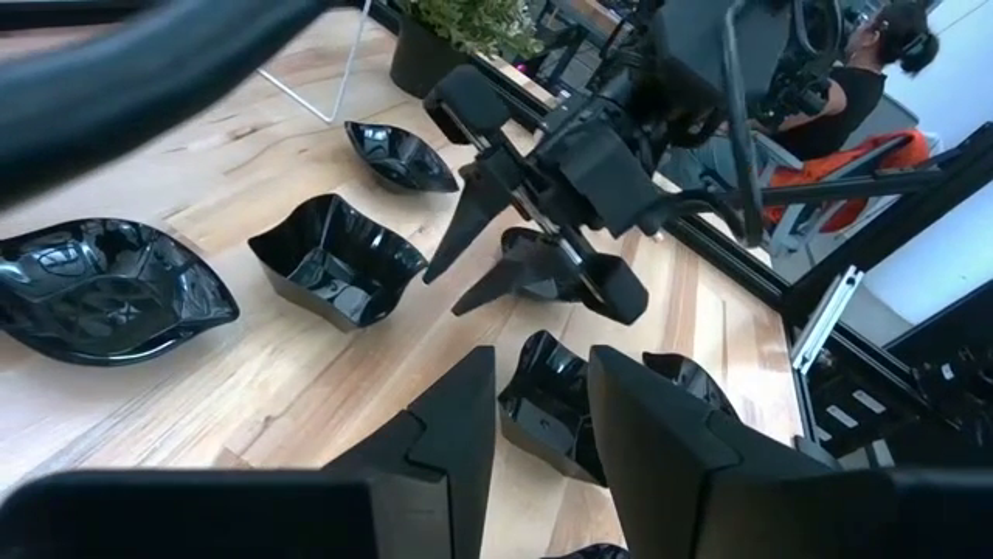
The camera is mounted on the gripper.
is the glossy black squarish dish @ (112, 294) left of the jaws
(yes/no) yes
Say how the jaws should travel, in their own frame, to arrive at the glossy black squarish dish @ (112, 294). left 20.7 cm, then down 3.5 cm, then forward 13.8 cm
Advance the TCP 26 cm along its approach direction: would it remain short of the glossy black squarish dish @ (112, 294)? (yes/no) no
